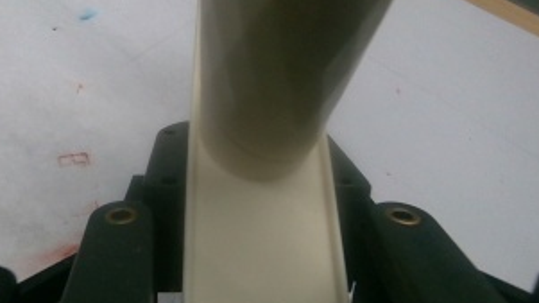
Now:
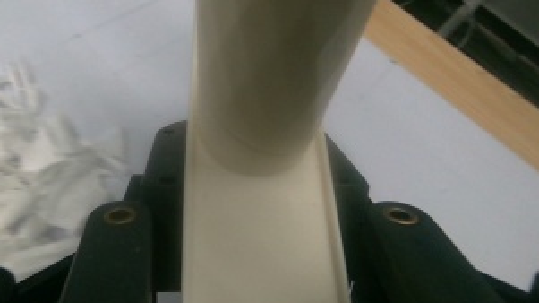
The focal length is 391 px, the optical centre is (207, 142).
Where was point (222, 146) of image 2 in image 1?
moved
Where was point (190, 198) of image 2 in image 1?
moved
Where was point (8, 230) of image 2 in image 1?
out of view
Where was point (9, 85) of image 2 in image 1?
out of view
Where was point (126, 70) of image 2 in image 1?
out of view
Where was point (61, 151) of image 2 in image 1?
out of view
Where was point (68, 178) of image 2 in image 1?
out of view
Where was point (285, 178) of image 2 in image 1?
moved
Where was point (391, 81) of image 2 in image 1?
out of view
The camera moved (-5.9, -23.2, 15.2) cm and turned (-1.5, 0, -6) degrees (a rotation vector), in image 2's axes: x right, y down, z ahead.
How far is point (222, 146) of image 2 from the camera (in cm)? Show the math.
Same point in image 1: it moved, so can't triangulate
Depth by eye ≈ 8.2 cm
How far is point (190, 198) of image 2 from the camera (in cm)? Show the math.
Same point in image 1: it moved, so can't triangulate
Depth by eye ≈ 7.9 cm
